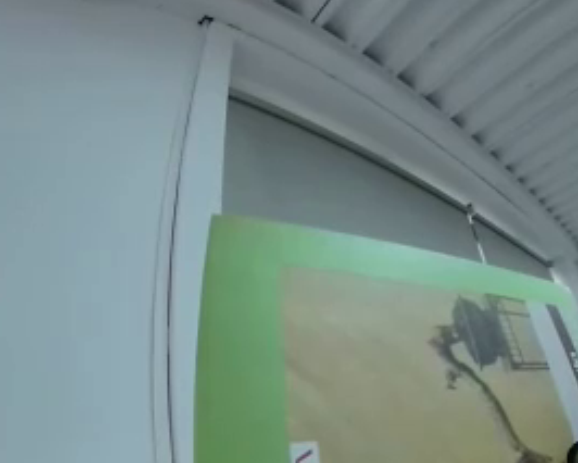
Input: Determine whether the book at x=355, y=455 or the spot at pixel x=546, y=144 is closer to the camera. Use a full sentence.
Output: Looking at the book at x=355, y=455 and the spot at pixel x=546, y=144, the camera sits closer to the book at x=355, y=455.
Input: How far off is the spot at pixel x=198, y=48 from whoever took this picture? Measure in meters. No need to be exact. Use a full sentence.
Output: Along the camera's viewing axis, the spot at pixel x=198, y=48 is 1.08 meters out.
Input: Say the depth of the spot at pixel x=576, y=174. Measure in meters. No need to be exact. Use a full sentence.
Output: The spot at pixel x=576, y=174 appears at a camera distance of 2.10 meters.
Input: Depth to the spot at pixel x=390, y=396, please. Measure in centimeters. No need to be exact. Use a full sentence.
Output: The spot at pixel x=390, y=396 is at a depth of 8 centimeters.
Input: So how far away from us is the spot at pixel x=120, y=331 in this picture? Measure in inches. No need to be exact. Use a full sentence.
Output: The camera sees the spot at pixel x=120, y=331 at a depth of 20 inches.
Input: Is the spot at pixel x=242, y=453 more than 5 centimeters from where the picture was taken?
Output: yes
